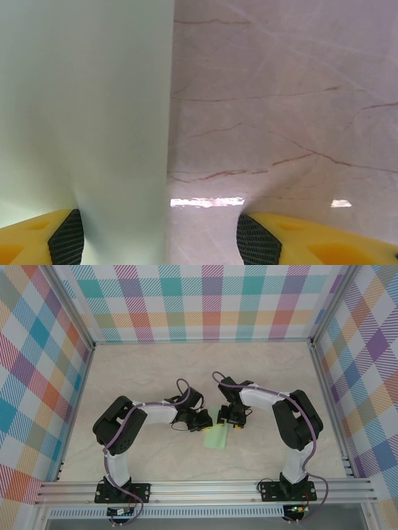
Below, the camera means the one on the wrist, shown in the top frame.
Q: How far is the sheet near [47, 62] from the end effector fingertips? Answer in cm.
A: 5.8 centimetres
